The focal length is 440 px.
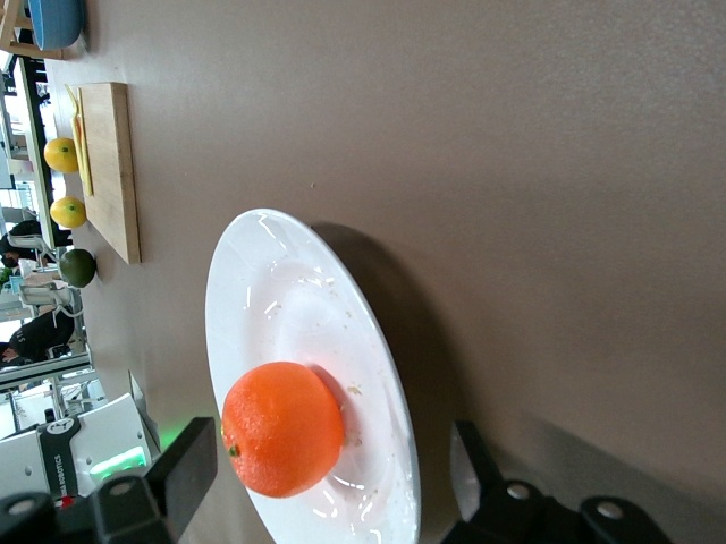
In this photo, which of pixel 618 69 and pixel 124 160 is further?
pixel 124 160

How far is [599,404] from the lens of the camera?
14.8 cm

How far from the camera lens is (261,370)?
0.25 m

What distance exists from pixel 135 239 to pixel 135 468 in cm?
38.5

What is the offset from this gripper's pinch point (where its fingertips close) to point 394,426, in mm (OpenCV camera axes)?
(23, 5, 21)

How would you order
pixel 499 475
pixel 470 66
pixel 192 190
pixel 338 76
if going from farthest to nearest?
pixel 192 190 > pixel 338 76 > pixel 470 66 > pixel 499 475

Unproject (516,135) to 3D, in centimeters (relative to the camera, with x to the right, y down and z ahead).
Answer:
(5.4, -5.0, 15.7)

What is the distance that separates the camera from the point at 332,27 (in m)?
0.23

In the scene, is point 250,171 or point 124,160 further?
point 124,160

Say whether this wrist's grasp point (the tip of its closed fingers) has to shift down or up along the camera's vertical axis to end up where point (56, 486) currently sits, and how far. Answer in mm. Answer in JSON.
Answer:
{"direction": "down", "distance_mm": 265}

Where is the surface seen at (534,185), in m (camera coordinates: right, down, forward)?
(0.060, -0.031, 0.154)

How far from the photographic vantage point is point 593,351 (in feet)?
0.48

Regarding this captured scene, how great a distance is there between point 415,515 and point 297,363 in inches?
5.47

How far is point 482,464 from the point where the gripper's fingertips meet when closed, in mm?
61

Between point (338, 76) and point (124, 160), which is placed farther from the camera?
point (124, 160)

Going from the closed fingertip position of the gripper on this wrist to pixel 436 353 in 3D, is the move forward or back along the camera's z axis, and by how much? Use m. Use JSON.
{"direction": "forward", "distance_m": 0.039}

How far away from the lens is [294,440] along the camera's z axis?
0.23m

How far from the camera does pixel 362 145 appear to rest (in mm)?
220

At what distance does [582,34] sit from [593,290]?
0.265 ft

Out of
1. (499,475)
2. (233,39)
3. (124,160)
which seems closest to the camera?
(499,475)

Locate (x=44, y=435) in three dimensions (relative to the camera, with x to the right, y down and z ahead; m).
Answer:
(-0.497, 0.251, 0.673)

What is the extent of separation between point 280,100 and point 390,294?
0.14 metres

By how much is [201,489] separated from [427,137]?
158 millimetres

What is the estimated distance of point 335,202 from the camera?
24.5cm

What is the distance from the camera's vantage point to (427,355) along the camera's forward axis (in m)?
0.21

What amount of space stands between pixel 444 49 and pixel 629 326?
0.12 m

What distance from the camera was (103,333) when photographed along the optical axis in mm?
1040
